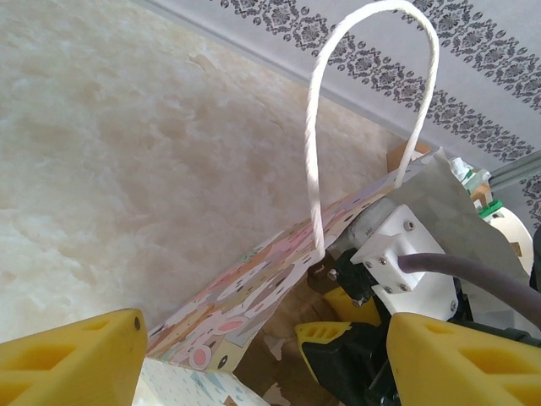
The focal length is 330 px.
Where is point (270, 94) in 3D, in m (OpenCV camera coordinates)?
(0.009, -0.191, 0.570)

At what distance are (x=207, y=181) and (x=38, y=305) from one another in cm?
23.2

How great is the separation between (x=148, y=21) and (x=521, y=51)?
2.046ft

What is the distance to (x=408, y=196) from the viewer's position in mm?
193

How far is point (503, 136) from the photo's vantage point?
0.75m

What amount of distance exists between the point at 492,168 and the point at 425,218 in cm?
83.4

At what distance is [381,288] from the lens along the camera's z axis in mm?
153

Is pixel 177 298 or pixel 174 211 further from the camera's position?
pixel 174 211

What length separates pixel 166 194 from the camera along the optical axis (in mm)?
413

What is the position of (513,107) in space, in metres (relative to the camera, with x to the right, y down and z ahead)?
(0.510, -0.201, 0.674)

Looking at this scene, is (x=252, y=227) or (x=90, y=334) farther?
(x=252, y=227)

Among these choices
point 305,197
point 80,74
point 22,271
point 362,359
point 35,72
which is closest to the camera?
point 362,359

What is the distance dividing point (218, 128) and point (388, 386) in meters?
0.41

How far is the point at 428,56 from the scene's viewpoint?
591 mm

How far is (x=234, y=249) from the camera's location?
429 millimetres

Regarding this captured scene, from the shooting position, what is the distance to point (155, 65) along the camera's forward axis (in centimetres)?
48.0

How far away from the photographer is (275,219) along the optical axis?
0.48 meters

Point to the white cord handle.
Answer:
[309, 145]
